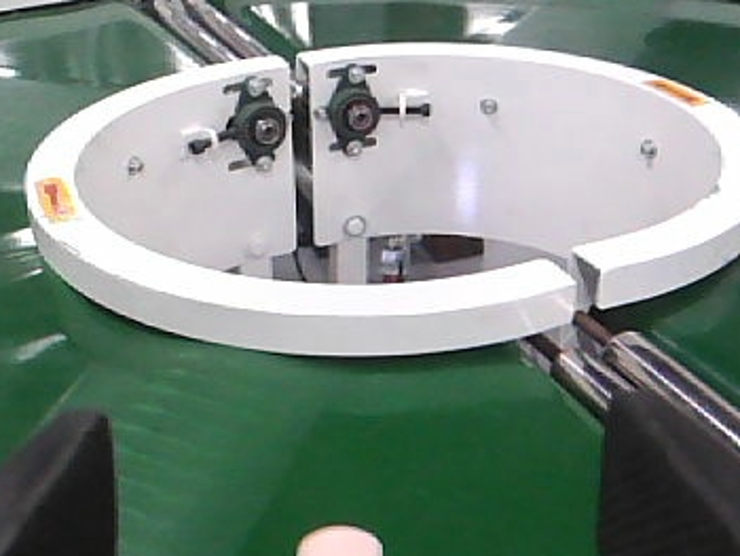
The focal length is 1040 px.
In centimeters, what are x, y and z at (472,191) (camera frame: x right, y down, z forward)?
(12.0, -10.2, 121.6)

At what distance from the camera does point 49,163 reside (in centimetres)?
88.8

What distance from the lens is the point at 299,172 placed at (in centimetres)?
120.0

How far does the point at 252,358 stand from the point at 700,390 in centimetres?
28.7

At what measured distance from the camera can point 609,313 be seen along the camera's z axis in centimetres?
74.6

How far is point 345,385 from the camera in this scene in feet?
2.197

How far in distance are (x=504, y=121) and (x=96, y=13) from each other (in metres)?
0.655

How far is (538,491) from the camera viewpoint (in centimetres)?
58.6

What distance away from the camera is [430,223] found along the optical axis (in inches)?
49.05

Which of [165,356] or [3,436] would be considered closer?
[3,436]

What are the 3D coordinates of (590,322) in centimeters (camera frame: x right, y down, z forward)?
(15.4, 3.0, 73.4)

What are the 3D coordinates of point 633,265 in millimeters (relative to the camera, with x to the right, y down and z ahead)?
(183, -9, 733)

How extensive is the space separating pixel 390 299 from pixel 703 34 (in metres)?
0.874

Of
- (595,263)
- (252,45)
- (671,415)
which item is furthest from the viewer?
(252,45)

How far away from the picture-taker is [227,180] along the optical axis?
113.6 centimetres

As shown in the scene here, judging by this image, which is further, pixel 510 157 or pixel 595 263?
pixel 510 157

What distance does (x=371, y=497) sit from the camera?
1.903 feet

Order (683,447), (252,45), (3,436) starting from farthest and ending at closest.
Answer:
(252,45)
(3,436)
(683,447)

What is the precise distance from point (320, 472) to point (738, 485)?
1.686 ft

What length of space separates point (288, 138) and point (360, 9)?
434mm

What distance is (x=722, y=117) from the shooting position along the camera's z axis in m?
0.978

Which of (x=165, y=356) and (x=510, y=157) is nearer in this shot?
(x=165, y=356)

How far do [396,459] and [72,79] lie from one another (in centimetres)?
78.5
